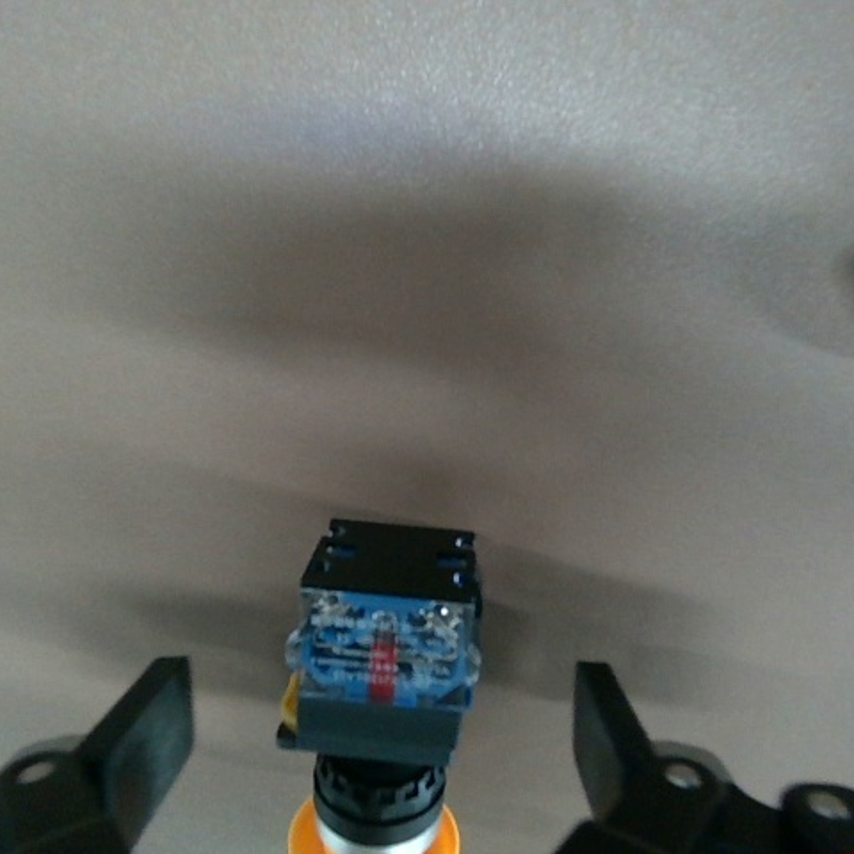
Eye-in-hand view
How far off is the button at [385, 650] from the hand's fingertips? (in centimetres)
4.0 centimetres
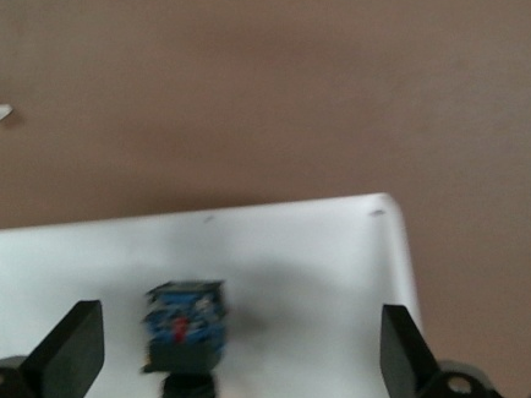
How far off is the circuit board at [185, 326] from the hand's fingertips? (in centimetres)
9.7 centimetres
